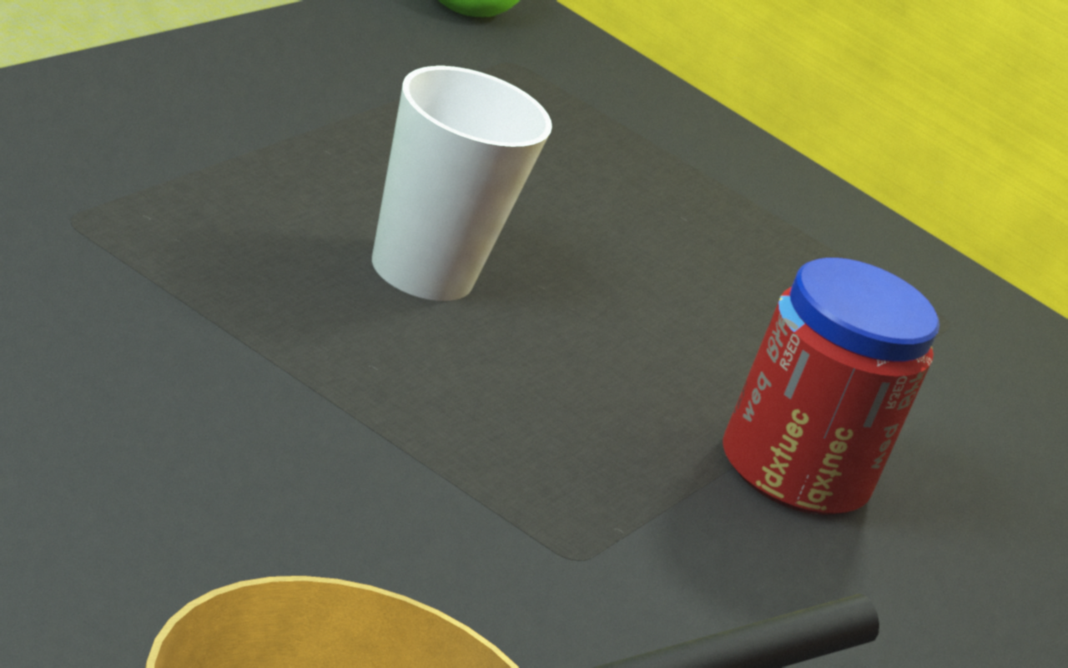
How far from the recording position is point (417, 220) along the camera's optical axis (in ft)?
5.019

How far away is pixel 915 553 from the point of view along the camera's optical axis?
1.488 meters

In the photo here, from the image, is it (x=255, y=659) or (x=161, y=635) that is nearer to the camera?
(x=161, y=635)

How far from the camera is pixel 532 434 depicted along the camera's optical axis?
1.471m

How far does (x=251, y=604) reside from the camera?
3.711 ft

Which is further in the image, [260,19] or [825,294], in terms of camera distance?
[260,19]

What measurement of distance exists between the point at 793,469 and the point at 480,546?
0.197 metres

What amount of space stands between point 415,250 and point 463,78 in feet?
0.343

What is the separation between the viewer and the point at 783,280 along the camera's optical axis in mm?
1712

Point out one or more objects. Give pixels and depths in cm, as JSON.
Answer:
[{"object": "jar", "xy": [831, 387], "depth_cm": 144.3}]

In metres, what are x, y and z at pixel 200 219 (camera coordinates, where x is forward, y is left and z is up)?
(1.557, 0.189, 0.065)

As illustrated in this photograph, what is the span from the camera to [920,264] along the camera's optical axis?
5.882 feet

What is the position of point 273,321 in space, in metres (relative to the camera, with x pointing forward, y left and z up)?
(1.488, 0.141, 0.007)

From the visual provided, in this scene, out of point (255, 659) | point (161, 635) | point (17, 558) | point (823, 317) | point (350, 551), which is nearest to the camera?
point (161, 635)

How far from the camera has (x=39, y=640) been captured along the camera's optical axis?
3.951 feet

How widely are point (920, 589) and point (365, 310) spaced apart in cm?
34.1

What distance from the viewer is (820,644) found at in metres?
1.182

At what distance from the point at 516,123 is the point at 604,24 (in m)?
0.571
